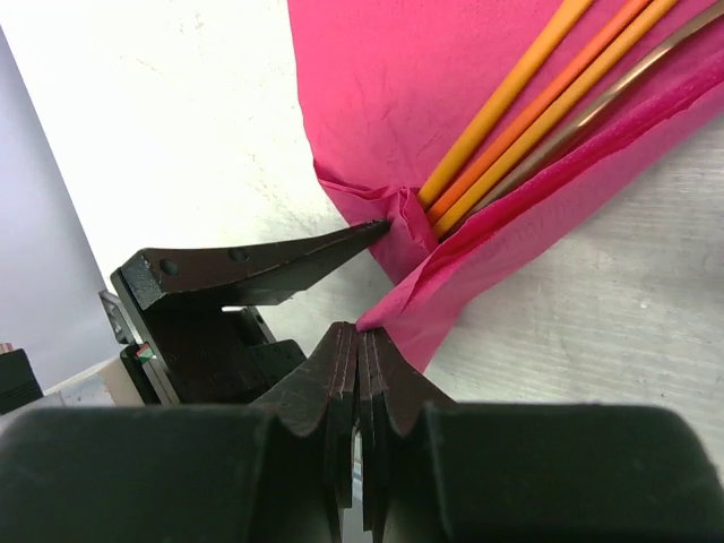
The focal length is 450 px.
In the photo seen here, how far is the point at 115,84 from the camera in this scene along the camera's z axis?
384 millimetres

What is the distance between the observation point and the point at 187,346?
0.544ft

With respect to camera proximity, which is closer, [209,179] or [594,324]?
[594,324]

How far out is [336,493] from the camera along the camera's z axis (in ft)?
0.186

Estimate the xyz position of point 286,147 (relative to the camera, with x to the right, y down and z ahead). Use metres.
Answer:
(-0.043, -0.073, 0.265)

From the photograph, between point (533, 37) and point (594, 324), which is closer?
point (533, 37)

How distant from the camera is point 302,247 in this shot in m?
0.203

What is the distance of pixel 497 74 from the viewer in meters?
0.166

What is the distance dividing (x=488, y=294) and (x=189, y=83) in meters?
0.249

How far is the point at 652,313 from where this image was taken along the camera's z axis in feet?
0.538

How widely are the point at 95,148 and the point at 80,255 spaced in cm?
24.5

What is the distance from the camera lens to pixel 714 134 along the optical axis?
0.435 feet

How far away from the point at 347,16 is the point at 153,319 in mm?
156

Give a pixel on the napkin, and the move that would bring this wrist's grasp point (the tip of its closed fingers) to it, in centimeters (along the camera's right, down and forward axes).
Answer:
[385, 92], offset (1.4, -10.0, 5.3)

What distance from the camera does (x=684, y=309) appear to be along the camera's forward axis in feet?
0.511

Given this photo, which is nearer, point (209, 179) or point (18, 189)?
point (209, 179)

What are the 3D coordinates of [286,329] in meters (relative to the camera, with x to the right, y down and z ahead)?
(-0.057, 0.047, 0.348)

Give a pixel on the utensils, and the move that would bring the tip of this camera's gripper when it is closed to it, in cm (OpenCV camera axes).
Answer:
(535, 105), offset (6.6, -7.8, 1.0)

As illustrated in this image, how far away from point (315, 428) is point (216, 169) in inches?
12.51
